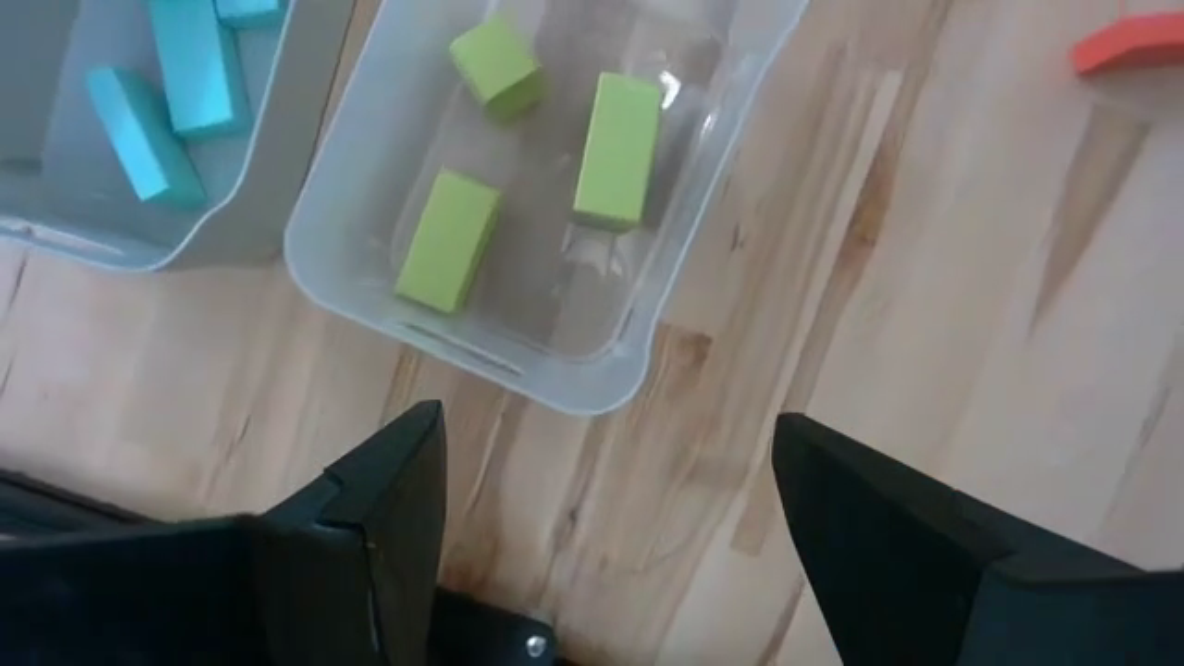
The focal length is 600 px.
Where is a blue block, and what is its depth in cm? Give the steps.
Position in the image: (130, 104)
Opposite edges: (117, 152), (169, 127)
Apparent size = sqrt((169 - 117)**2 + (152 - 127)**2) = 58 px
Physical size ~ 2.5 cm
Depth = focal length * physical size / apparent size = 600 * 2.5 / 58 = 25.9 cm
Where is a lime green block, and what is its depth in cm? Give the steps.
Position in the image: (450, 241)
Opposite edges: (426, 303), (473, 180)
Apparent size = sqrt((473 - 426)**2 + (303 - 180)**2) = 132 px
Physical size ~ 6.1 cm
Depth = focal length * physical size / apparent size = 600 * 6.1 / 132 = 27.7 cm
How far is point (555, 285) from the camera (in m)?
0.298
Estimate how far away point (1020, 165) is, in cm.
29.7
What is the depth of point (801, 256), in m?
0.299
